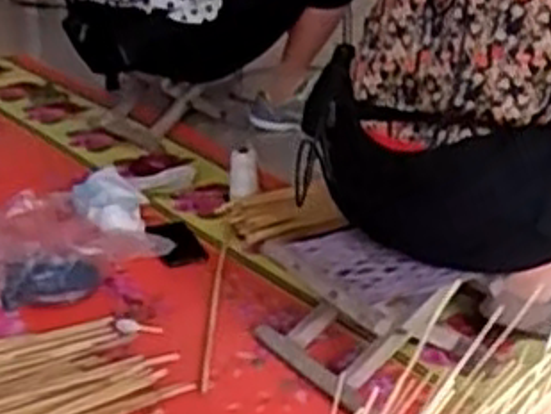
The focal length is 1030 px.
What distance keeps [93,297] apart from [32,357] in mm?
176

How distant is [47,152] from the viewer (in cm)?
228.8

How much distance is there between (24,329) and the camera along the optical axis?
1.561m

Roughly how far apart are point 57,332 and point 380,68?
62.0cm

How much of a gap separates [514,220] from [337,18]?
3.519 ft

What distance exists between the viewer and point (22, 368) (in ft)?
4.798

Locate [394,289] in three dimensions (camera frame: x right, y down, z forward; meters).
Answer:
(0.166, 0.116, 1.423)

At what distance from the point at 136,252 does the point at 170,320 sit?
0.673 ft

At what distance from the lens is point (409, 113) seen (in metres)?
1.372

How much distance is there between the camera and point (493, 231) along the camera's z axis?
1.356 metres

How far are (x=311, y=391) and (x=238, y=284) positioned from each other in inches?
13.82

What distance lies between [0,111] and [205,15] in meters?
0.639

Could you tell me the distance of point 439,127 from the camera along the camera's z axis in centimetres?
134.4

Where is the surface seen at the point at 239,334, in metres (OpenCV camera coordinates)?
(-0.054, 0.193, 1.543)

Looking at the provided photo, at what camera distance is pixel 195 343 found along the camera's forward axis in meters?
1.533

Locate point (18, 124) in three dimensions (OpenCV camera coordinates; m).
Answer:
(-0.609, -0.195, 2.453)

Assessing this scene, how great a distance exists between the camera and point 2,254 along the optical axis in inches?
67.28

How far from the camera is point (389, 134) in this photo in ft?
4.558
